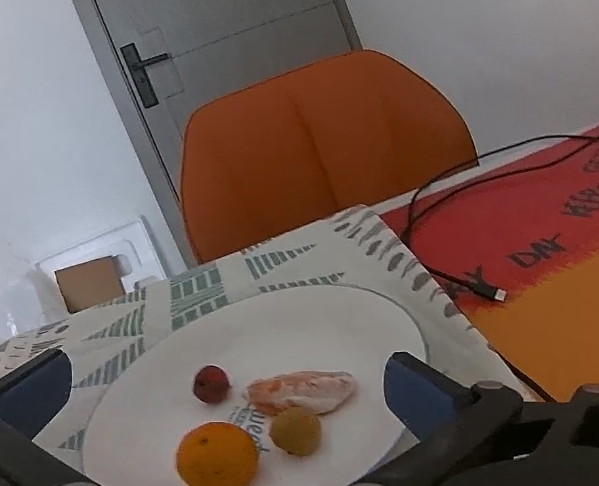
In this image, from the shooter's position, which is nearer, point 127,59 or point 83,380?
point 83,380

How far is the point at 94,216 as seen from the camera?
64.55 inches

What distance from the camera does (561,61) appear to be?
749 mm

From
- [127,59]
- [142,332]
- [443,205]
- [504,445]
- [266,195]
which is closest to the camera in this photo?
[504,445]

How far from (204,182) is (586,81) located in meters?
0.670

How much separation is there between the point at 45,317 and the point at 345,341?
1497 millimetres

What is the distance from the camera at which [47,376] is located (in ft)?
0.350

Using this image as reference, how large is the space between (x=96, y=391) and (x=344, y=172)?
545mm

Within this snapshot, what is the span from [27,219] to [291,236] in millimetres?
1434

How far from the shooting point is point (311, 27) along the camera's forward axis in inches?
62.84

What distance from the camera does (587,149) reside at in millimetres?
494

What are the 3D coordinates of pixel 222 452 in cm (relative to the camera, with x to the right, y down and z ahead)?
(-3.5, 10.3, 22.4)

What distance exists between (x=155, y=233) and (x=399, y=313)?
1.539 meters

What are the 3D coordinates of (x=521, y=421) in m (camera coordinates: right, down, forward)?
(0.042, 0.033, 0.081)

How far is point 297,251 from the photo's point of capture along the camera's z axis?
19.40 inches

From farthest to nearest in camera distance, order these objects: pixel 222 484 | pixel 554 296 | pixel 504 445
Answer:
pixel 554 296 → pixel 222 484 → pixel 504 445

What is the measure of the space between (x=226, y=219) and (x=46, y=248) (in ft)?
4.034

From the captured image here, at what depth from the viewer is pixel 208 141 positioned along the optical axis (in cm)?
74.2

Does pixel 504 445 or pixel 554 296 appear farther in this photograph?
pixel 554 296

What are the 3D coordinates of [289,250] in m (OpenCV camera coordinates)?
(-0.010, 0.008, 0.505)

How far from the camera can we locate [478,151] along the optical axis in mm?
1199

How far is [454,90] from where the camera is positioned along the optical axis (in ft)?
3.903

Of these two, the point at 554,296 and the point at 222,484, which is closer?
the point at 222,484
